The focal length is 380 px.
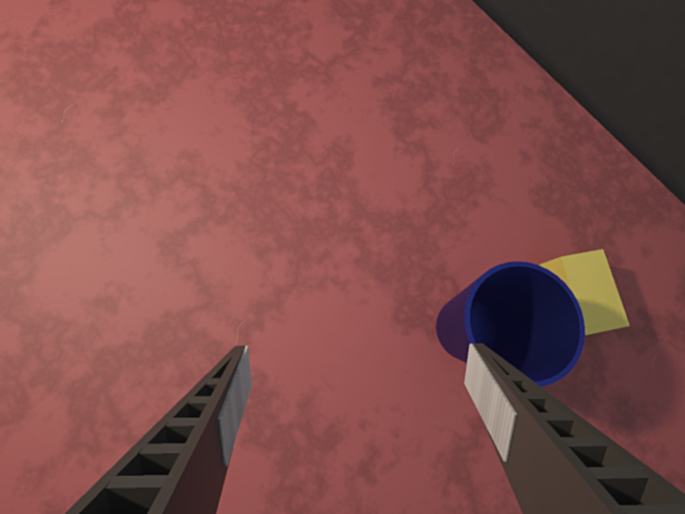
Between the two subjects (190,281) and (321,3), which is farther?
(321,3)

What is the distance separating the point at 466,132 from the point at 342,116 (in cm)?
10.9

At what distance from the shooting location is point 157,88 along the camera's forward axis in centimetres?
31.8

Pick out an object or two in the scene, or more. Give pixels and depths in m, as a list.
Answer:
- block [592,289]: 0.271 m
- cup [517,321]: 0.266 m

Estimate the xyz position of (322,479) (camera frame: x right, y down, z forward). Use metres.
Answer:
(-0.013, 0.153, 0.260)

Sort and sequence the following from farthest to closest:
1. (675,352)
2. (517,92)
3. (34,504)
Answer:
(517,92) → (675,352) → (34,504)

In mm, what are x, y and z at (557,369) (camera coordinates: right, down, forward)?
(120, 63, 210)

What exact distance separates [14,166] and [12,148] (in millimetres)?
15

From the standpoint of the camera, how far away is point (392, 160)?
320mm

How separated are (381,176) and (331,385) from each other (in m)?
0.170

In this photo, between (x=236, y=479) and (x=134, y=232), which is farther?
(x=134, y=232)

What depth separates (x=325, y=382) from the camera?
275 millimetres

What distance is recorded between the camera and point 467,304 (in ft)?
0.694

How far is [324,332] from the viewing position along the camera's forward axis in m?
0.283

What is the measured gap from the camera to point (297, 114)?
323mm

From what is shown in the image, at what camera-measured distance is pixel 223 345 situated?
0.903 ft

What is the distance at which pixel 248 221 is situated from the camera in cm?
29.8

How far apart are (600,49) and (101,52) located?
662 mm
